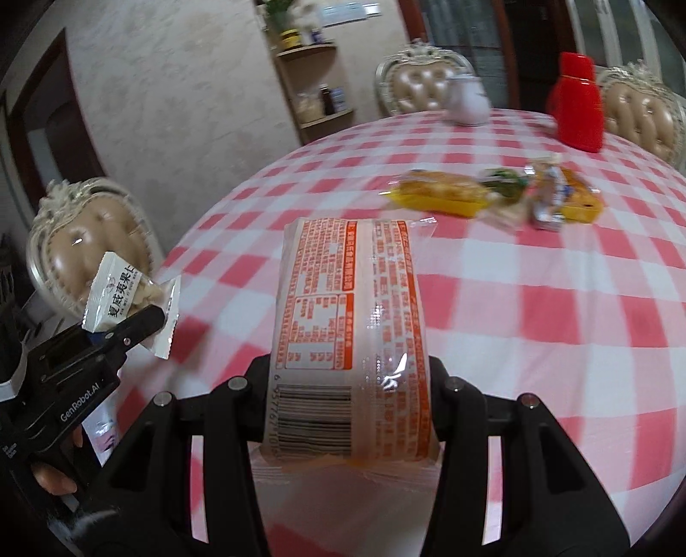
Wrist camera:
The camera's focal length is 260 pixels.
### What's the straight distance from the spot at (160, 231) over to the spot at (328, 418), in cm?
144.9 centimetres

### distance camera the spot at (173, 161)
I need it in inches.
36.7 inches

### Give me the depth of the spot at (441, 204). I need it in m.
0.272 metres

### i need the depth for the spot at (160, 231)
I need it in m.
1.120 metres

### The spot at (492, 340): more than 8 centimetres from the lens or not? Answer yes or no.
yes

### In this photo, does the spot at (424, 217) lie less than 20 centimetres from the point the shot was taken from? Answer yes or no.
no

